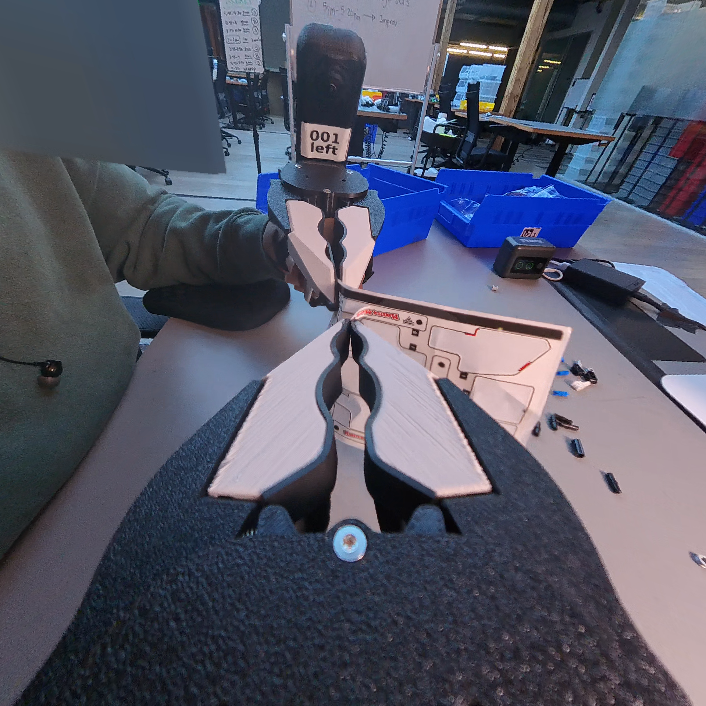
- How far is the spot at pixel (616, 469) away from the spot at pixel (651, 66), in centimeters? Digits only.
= 630.4
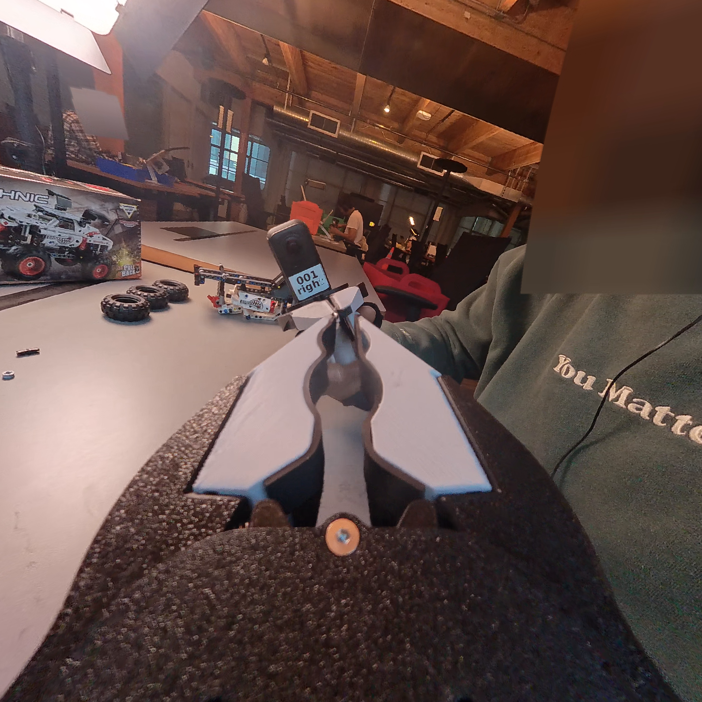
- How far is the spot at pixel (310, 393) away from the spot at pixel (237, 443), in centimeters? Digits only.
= 2.7
